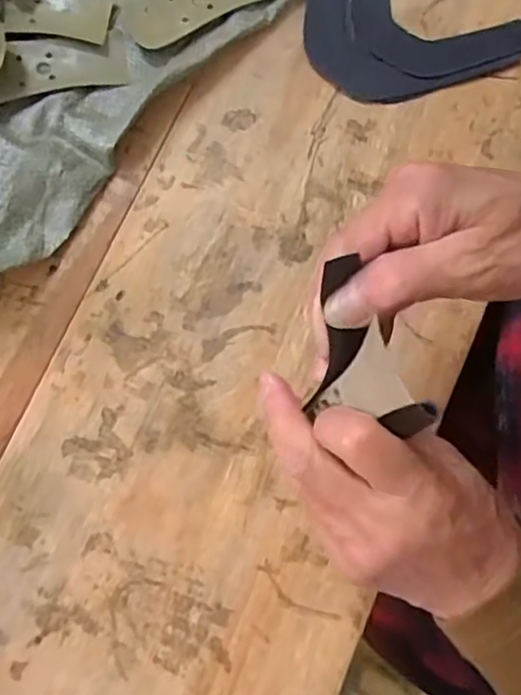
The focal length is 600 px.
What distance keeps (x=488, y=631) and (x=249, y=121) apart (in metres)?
0.317

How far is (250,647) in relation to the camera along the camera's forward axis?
36.7 centimetres

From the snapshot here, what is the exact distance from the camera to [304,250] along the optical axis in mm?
385

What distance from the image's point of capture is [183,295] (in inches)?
15.17

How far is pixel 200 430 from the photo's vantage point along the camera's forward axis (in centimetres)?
37.8

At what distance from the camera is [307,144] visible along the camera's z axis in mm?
390

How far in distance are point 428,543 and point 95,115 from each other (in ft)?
1.060

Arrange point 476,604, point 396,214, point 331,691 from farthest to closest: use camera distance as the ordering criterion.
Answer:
point 331,691, point 476,604, point 396,214

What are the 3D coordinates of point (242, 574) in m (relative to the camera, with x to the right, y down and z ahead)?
(-0.010, 0.128, 0.371)

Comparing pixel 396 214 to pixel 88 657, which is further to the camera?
pixel 88 657

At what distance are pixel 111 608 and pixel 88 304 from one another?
0.588ft

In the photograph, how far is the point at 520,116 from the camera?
0.390 m

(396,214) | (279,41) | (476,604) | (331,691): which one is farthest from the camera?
(279,41)

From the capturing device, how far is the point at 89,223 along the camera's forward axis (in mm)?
391

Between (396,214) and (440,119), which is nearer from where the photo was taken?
(396,214)

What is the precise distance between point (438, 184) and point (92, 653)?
0.320 metres

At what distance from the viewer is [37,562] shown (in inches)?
14.82

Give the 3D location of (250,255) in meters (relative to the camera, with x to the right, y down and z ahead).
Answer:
(-0.006, -0.062, 0.387)

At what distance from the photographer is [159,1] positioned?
39.1cm

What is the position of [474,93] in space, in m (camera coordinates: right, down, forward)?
(0.147, -0.175, 0.392)

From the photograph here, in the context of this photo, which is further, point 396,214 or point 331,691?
point 331,691

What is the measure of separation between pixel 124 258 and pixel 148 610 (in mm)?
210

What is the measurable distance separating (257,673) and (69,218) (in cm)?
29.3
